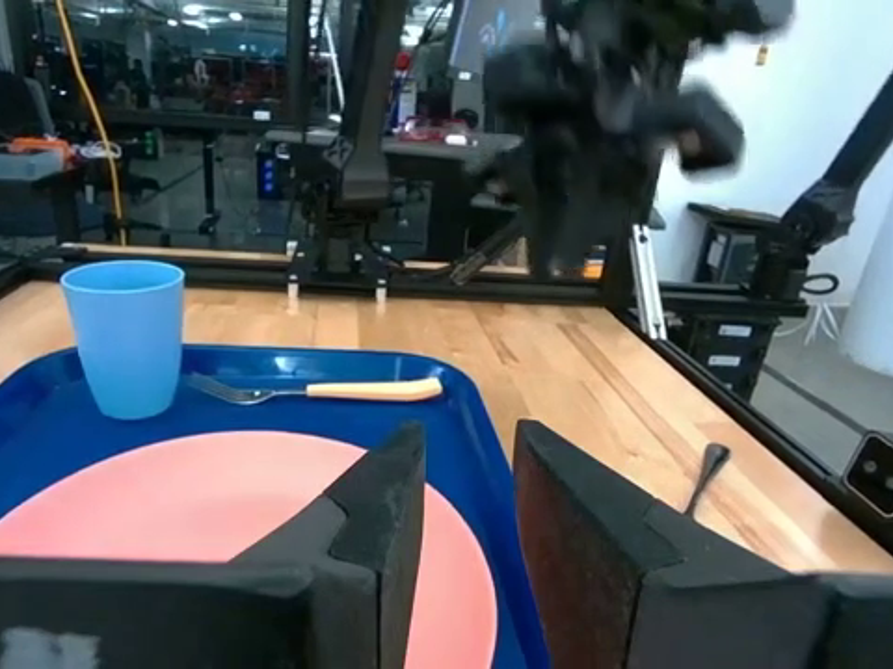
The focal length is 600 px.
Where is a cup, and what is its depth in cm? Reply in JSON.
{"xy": [121, 294], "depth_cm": 39.9}
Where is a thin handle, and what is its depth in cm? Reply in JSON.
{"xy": [387, 391], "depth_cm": 50.0}
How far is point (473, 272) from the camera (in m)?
0.798
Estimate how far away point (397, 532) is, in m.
0.066
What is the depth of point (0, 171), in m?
1.759
